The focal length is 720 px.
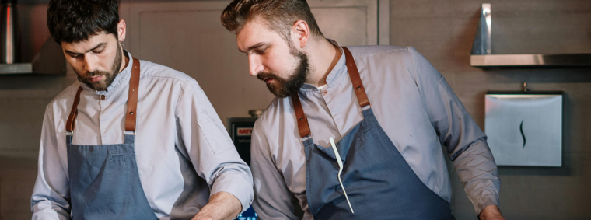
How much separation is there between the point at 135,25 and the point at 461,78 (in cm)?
155

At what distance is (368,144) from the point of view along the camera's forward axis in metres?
1.83

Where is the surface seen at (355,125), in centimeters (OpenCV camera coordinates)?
(15, 4, 186)

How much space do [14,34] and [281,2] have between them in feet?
6.58

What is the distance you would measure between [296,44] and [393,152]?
366 millimetres

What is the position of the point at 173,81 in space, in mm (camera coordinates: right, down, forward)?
(-326, -77, 1936)

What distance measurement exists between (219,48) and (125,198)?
5.39 ft

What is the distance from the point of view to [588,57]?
285 cm

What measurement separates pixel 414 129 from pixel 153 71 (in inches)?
28.4

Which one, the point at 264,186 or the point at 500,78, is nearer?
the point at 264,186

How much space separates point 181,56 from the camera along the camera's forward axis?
3.43 metres

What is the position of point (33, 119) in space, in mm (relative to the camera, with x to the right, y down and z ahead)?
(-1298, 46, 3565)

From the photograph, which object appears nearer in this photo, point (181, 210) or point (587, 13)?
point (181, 210)

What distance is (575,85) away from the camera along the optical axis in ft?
10.2

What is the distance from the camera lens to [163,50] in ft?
11.3

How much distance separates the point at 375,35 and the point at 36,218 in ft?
5.99

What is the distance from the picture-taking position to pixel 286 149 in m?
1.89

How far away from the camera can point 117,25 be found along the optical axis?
1843 mm

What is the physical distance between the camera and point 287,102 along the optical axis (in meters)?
1.94

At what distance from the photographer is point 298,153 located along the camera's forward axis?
1.88 meters

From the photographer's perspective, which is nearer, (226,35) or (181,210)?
(181,210)
